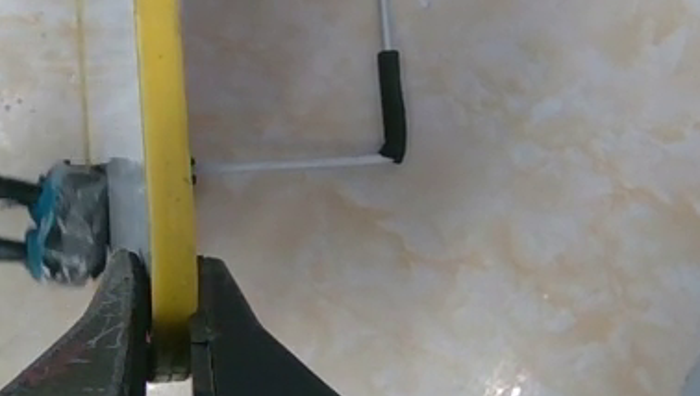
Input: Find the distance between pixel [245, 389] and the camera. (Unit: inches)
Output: Depth: 3.3 in.
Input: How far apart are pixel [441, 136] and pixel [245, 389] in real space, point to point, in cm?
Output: That's roughly 30.4 cm.
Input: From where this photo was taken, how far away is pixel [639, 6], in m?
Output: Its depth is about 0.379 m.
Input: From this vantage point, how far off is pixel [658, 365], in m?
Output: I'd say 0.360 m.
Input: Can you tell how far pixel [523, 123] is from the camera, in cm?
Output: Roughly 37.7 cm from the viewpoint.
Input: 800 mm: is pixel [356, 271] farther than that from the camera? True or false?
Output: false
